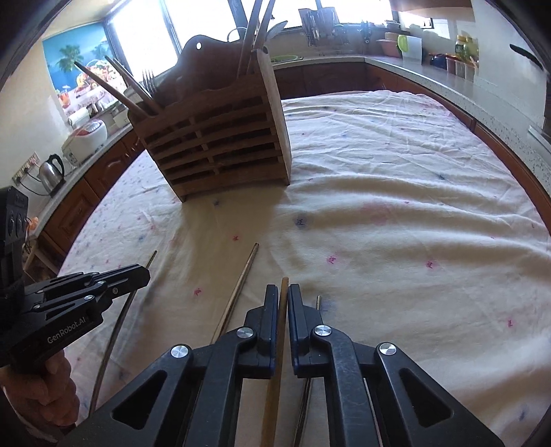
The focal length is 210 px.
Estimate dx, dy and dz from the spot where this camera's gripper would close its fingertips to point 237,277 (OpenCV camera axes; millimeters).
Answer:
(-33, -5, 25)

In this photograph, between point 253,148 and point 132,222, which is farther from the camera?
point 132,222

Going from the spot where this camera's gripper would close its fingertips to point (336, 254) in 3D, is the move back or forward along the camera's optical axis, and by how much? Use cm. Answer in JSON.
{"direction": "forward", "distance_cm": 1.9}

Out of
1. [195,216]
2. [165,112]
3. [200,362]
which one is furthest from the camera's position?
[195,216]

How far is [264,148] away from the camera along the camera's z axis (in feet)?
0.605

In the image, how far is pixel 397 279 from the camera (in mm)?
124

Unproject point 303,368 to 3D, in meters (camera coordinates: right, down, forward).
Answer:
(0.008, 0.046, 0.062)

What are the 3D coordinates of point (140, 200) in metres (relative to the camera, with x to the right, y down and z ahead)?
(-0.221, -0.056, 0.280)

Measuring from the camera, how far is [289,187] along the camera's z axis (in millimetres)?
207

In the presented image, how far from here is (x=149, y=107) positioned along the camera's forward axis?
6.56 inches

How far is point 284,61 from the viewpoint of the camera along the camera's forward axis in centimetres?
90.9

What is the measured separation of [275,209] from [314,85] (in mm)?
1129

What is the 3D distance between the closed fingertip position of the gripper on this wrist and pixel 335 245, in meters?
0.055

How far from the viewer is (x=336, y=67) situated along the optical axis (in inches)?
33.13

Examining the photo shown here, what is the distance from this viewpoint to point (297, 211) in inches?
7.13

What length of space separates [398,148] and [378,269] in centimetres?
17.4

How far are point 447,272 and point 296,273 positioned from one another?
0.369 feet

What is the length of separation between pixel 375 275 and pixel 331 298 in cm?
3.4

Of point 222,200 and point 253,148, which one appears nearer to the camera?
point 253,148

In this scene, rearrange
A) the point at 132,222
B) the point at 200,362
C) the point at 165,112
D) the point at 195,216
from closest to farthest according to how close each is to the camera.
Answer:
the point at 200,362, the point at 165,112, the point at 195,216, the point at 132,222

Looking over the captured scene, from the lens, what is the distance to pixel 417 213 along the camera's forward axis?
151 mm

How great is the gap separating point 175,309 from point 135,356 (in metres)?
0.059

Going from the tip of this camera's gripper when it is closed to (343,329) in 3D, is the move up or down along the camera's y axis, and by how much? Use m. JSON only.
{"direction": "down", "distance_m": 0.019}

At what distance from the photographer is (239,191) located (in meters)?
0.223

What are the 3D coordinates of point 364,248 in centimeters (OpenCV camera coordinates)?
(6.2, 0.9, 14.6)

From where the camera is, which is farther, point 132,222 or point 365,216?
point 132,222

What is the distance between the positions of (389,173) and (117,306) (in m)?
0.309
